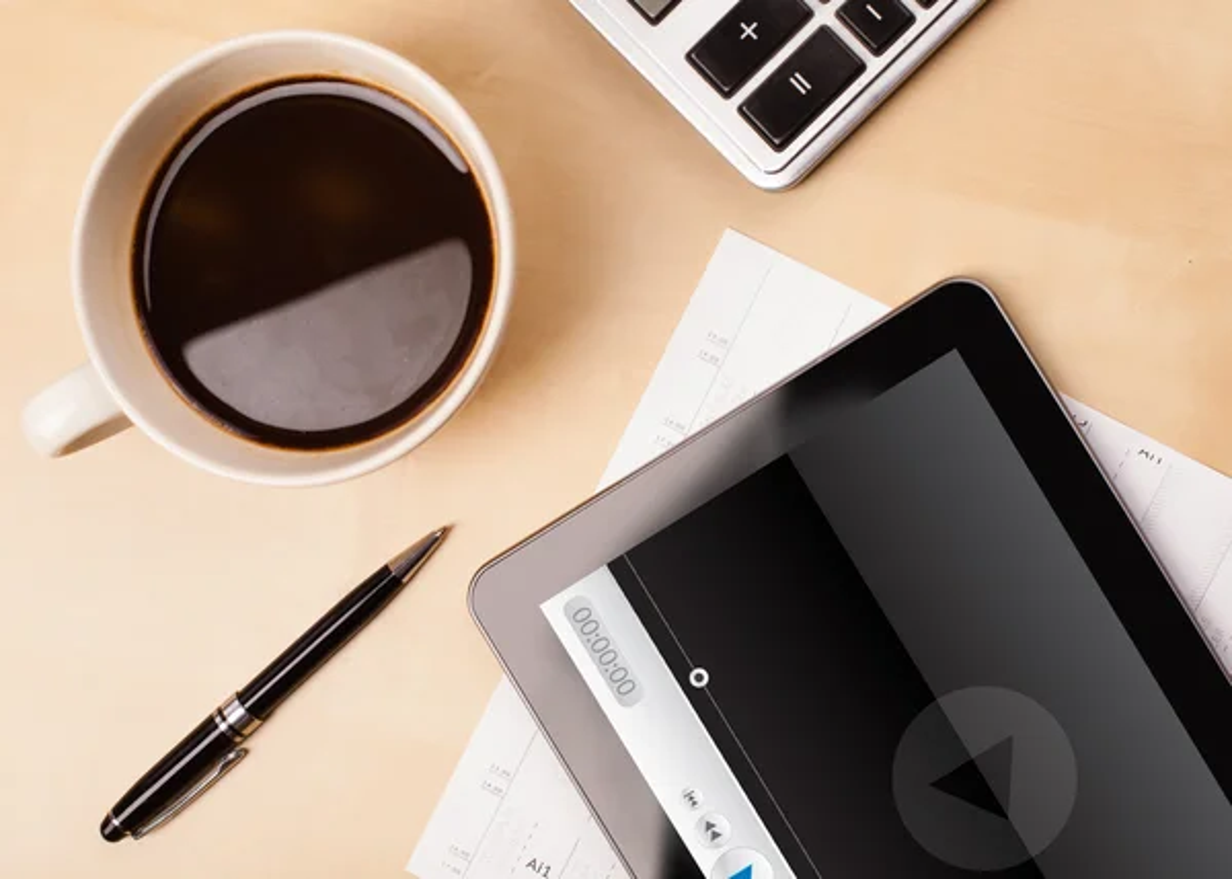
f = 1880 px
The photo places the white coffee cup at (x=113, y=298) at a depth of 46.1cm.
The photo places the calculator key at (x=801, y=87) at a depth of 48.0cm.
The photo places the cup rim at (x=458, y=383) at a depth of 44.7cm.
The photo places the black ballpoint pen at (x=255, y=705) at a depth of 50.6cm.
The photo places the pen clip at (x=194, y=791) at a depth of 51.1cm.
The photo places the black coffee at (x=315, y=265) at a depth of 47.6cm.
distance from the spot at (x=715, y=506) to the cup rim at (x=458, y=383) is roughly 7.9cm
